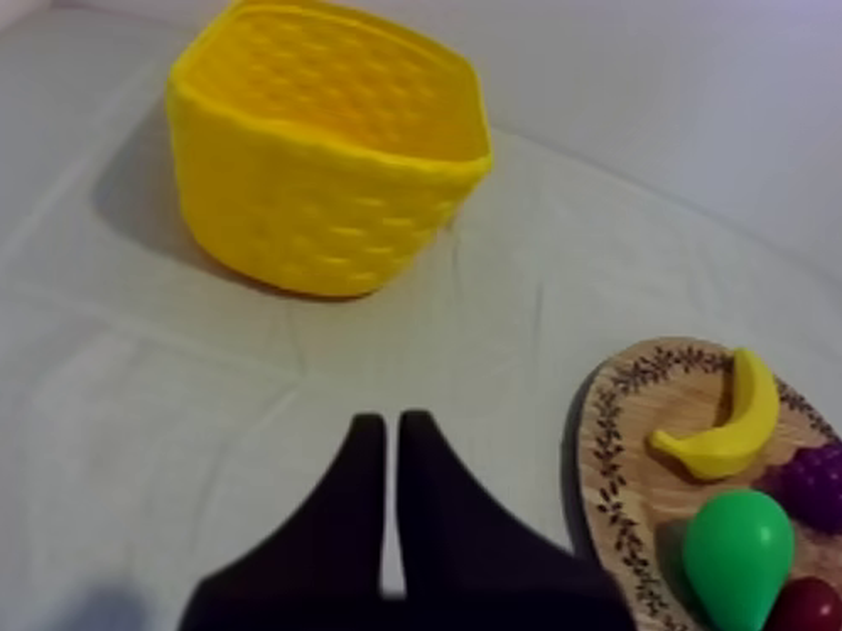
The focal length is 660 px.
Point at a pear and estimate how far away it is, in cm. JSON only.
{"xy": [738, 550], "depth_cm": 29.7}
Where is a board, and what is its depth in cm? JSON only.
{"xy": [611, 490], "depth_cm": 35.6}
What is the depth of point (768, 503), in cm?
31.3
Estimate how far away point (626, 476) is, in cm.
36.9
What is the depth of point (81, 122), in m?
0.48
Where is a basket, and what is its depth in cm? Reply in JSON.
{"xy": [323, 228], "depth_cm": 35.6}
